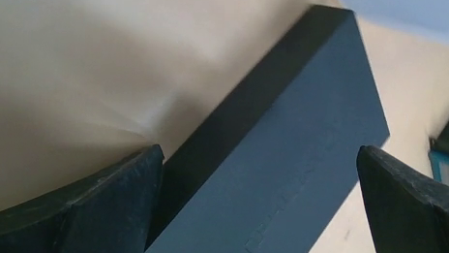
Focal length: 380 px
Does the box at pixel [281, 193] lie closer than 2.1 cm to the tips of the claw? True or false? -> false
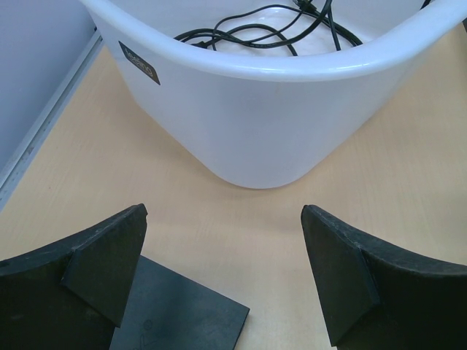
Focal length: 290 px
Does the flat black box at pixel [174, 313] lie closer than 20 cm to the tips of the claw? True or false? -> true
